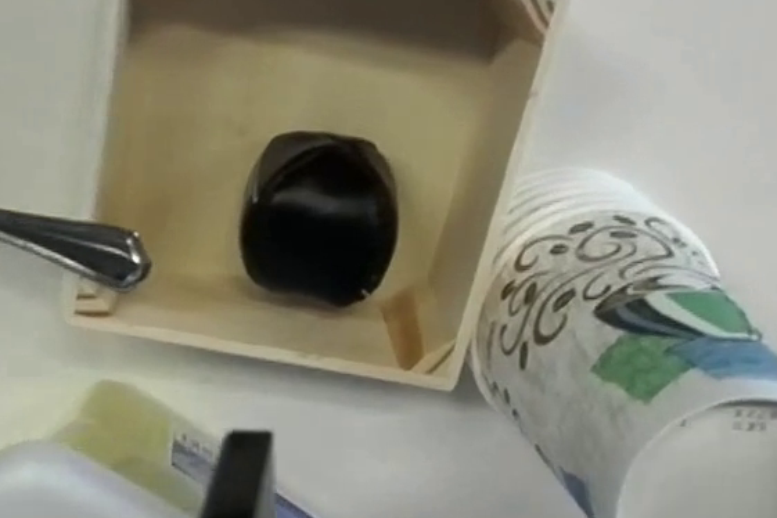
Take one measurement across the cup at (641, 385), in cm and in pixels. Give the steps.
Actual size ≈ 6.6 cm
Edge pixels: (548, 464), (737, 305)
Size in the image = √((737 − 548)² + (464 − 305)²) = 247 px
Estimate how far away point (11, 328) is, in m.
0.390
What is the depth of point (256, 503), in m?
0.136
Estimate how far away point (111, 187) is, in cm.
35.7
